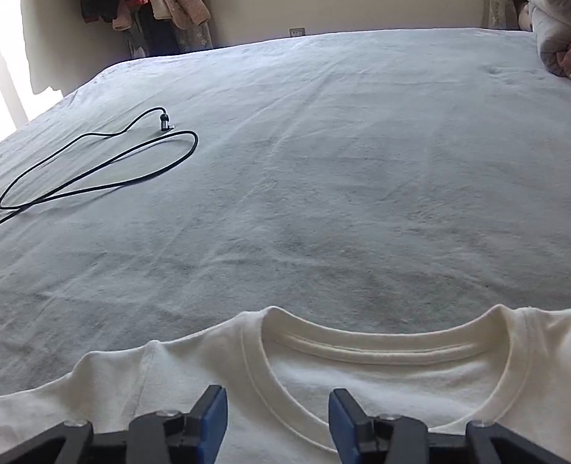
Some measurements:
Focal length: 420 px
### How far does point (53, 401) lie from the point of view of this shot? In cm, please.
22.8 cm

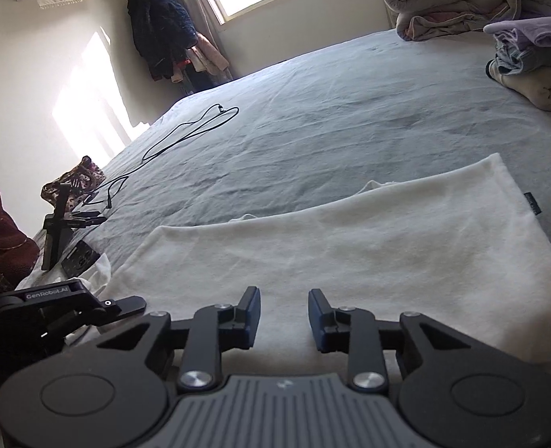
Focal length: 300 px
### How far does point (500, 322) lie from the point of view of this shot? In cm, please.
11.4 cm

